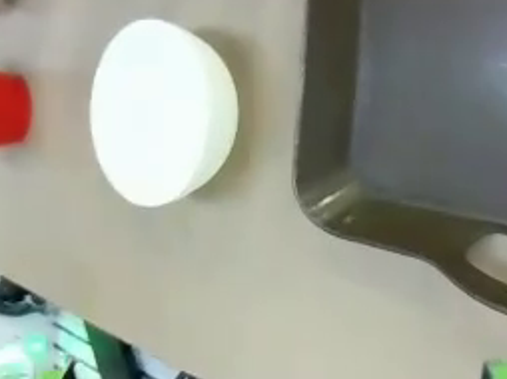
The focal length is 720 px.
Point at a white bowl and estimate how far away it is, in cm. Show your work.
Position in the image: (164, 94)
Endpoints: (163, 22), (163, 204)
Span in the image = 204 − 22 = 182 px
Actual span ≈ 10.7 cm
Distance = focal length × actual span / span in the image = 720 × 10.7 / 182 = 42.3 cm
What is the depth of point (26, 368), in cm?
90.8
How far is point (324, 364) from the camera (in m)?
0.413
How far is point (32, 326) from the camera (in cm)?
91.5
